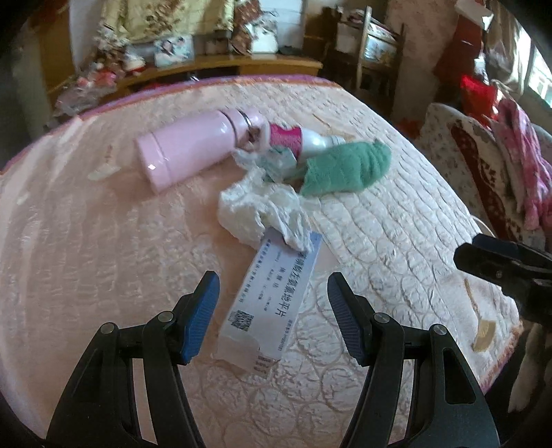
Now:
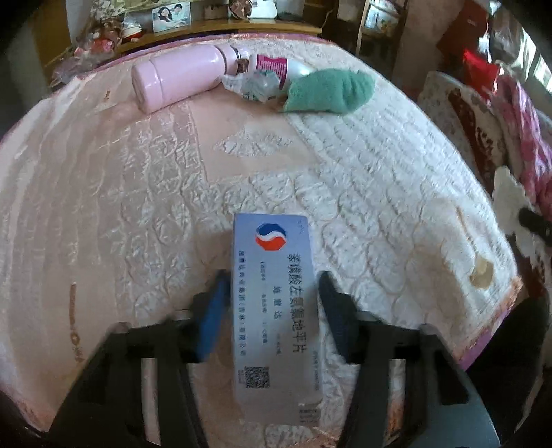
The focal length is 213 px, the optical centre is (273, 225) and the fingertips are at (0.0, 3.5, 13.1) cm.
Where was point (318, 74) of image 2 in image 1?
[335, 153]
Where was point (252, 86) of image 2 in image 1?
[266, 166]
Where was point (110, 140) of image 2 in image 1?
[117, 221]
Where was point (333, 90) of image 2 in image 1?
[351, 173]
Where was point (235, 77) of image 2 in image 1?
[249, 155]
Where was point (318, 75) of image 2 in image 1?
[335, 155]
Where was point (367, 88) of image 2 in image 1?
[384, 162]
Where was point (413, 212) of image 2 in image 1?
[424, 299]
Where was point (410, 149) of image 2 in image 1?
[423, 221]
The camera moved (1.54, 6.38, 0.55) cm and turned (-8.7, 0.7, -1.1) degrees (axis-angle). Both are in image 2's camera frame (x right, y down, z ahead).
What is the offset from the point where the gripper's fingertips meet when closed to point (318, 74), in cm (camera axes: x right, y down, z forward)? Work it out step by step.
In image 1: (335, 153)
Lens distortion: too large to triangulate
Depth by eye ≈ 18.8 cm
Right of the camera ≈ 5.0 cm
Down from the camera ≈ -16.7 cm
From the fingertips = (right, down, depth) - fingertips = (5.0, -16.7, 18.8) - (0.0, 3.5, 13.1) = (5.0, -20.2, 5.7) cm
Between the fingers? no
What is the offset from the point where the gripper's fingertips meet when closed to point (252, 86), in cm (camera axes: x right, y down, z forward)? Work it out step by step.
In image 1: (266, 166)
Lens distortion: too large to triangulate
Depth by eye ≈ 20.2 cm
Right of the camera ≈ -2.4 cm
Down from the camera ≈ -15.7 cm
From the fingertips = (right, down, depth) - fingertips = (-2.4, -15.7, 20.2) - (0.0, 3.5, 13.1) = (-2.4, -19.2, 7.1) cm
Between the fingers? no
